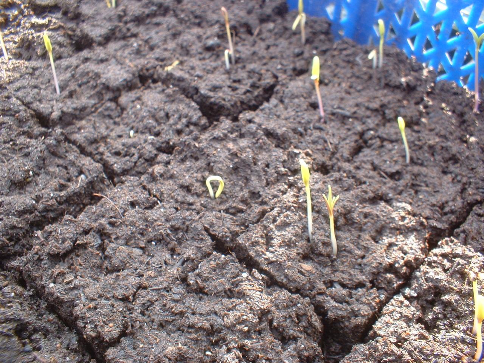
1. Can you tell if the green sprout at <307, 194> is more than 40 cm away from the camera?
no
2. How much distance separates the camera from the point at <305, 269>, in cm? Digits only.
20.1
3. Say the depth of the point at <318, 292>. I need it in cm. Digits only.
19.8
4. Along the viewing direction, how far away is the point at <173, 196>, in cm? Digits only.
21.6
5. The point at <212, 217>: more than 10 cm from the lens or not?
yes
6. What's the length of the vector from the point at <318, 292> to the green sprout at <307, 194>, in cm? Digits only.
3.3
